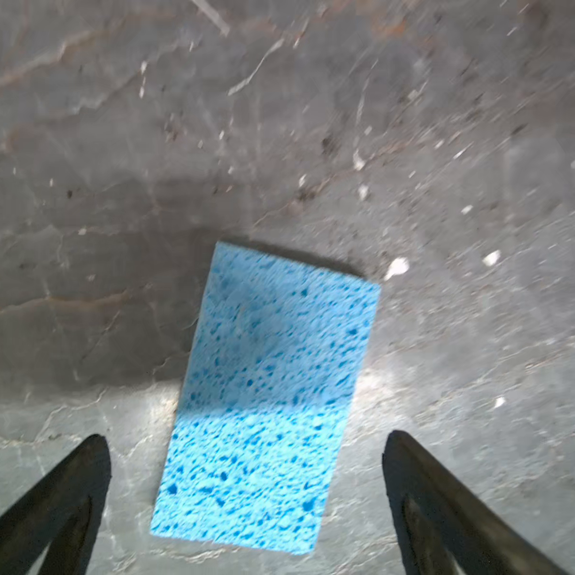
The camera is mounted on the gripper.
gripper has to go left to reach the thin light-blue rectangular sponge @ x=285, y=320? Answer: nope
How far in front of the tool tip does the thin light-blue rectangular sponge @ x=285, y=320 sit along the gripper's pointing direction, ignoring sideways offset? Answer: 2.1 inches
